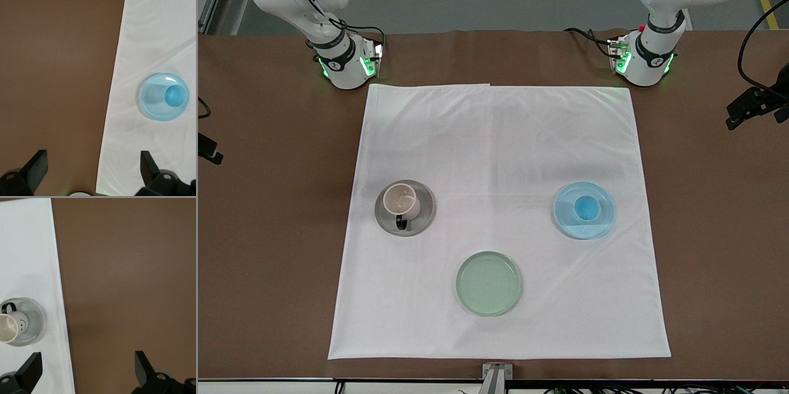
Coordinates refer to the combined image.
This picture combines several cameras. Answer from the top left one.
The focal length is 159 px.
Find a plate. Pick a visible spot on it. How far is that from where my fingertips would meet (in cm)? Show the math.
Where the fingertips would meet: pixel (93, 159), depth ≈ 16.4 cm
Plate: pixel (153, 108), depth ≈ 60.9 cm
Forward = object depth − fingertip depth = 60.9 − 16.4 = 44.5 cm
Right of the fingertips ≈ 20.3 cm
Down from the fingertips ≈ -3.0 cm
Distance = √(forward² + right² + down²) = √(44.5² + 20.3² + (-3.0)²) = 49.0 cm
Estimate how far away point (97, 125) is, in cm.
63.3
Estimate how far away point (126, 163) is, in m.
0.657
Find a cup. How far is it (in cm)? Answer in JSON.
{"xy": [175, 95], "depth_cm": 56.1}
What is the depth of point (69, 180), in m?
0.678
